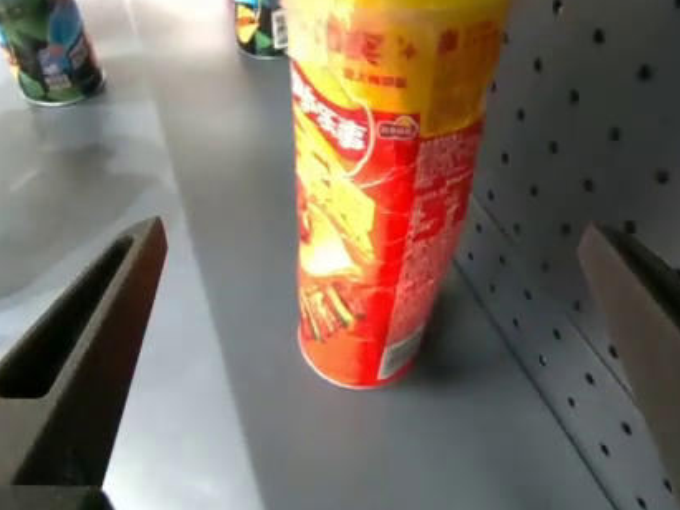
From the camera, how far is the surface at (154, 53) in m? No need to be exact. 0.50 meters.
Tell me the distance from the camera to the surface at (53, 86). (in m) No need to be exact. 0.43 meters.
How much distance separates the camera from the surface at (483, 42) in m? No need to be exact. 0.15 meters.
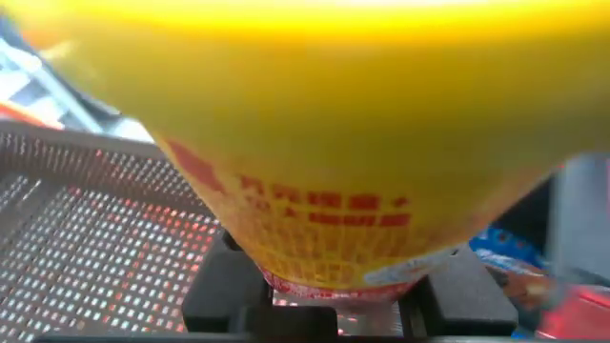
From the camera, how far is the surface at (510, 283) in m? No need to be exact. 0.44 meters.
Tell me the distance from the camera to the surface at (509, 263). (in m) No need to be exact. 0.46 meters.
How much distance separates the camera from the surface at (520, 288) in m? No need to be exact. 0.44 meters.
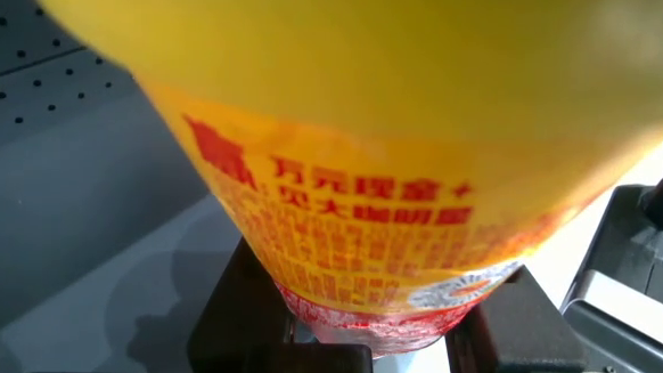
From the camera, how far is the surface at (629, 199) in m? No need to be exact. 0.43 meters.
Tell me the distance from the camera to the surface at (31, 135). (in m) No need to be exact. 0.30 meters.
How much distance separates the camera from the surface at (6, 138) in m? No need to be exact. 0.29 meters.
